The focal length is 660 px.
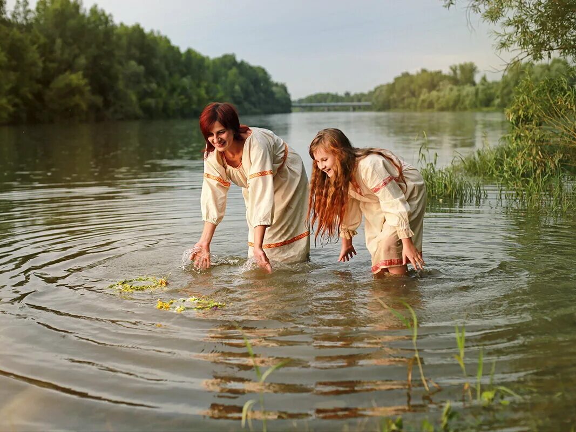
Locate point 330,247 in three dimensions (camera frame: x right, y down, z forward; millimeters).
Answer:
(552, 414, 8655)

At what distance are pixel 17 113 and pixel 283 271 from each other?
57.0m

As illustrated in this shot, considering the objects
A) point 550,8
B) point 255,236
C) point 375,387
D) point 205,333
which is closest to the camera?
point 375,387

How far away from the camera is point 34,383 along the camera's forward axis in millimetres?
4328

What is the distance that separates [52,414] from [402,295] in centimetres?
333

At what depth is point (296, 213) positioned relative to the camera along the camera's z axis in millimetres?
7148

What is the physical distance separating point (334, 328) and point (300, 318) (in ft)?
1.26

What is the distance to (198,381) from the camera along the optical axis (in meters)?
4.26

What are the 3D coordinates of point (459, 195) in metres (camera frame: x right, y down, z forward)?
(3.17, -0.37, 12.22)

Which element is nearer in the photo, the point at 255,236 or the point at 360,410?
the point at 360,410

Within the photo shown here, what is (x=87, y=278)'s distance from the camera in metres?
7.02

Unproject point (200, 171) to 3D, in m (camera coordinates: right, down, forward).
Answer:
(-2.56, -1.28, 19.19)

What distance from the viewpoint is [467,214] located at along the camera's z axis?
10.7m

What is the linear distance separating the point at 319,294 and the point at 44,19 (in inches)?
3071

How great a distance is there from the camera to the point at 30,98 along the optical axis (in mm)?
60393

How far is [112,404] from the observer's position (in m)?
3.95

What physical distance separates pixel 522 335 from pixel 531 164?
8604mm

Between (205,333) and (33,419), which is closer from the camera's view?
(33,419)

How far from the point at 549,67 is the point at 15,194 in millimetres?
12118

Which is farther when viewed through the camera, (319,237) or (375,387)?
(319,237)

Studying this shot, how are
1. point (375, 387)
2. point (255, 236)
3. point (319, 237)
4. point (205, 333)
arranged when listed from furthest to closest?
point (319, 237), point (255, 236), point (205, 333), point (375, 387)

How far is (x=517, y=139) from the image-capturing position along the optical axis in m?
13.6

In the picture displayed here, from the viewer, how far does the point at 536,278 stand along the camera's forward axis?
645 cm
